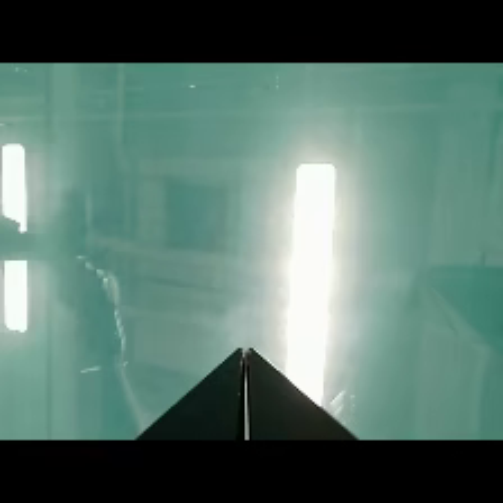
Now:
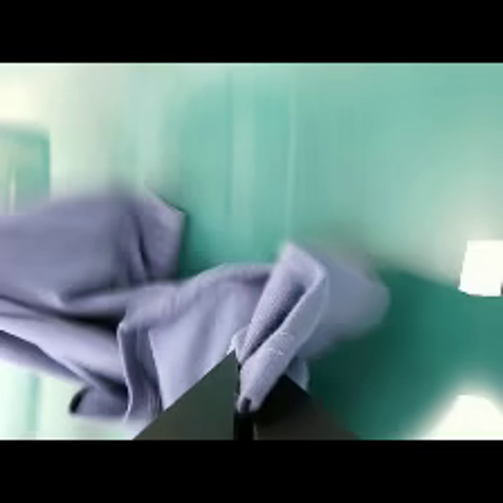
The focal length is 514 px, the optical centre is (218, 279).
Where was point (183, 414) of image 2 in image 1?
on the gripper
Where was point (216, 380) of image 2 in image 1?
on the gripper
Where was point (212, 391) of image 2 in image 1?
on the gripper
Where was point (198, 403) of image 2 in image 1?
on the gripper
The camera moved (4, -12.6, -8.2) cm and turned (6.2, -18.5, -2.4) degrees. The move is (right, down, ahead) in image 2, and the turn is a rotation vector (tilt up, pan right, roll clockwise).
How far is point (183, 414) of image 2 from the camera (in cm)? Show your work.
In image 1: it moves with the camera, so can't triangulate
Depth ≈ 14.0 cm
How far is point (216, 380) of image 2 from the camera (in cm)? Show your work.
In image 1: it moves with the camera, so can't triangulate
Depth ≈ 16.4 cm
